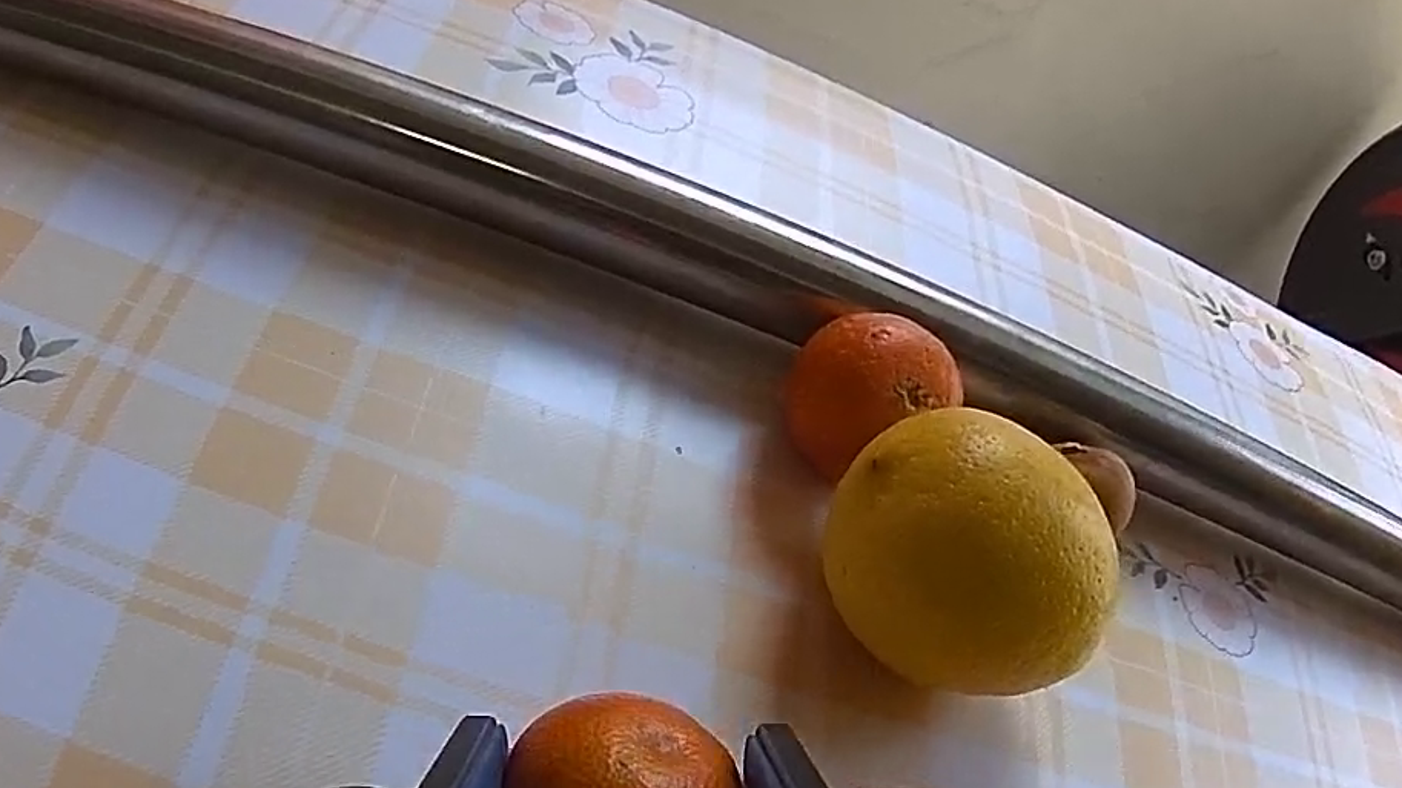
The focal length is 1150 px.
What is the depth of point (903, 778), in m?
0.217
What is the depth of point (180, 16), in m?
0.238
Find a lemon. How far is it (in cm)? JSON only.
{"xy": [968, 555], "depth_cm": 20.1}
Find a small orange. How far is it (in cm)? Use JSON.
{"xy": [866, 369], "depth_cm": 24.2}
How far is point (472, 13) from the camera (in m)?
0.334
